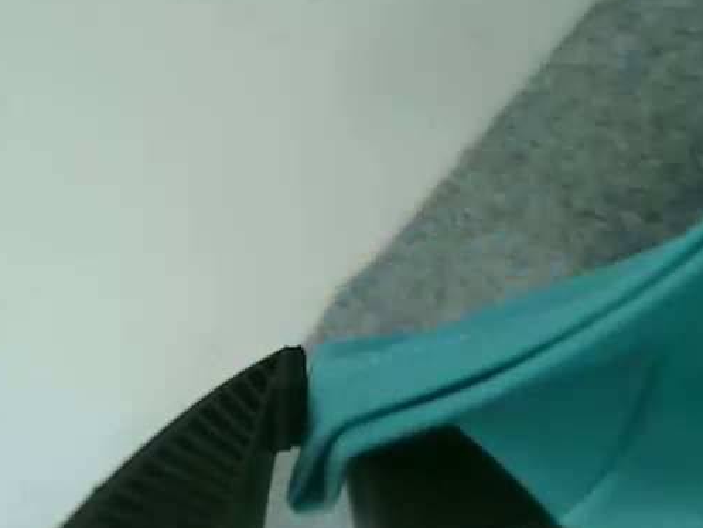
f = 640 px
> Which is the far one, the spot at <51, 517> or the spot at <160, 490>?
the spot at <51, 517>
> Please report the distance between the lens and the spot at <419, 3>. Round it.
29 centimeters
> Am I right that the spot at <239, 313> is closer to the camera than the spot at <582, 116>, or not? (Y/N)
N
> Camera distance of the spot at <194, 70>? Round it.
26 centimeters
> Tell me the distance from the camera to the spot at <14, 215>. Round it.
27 centimeters
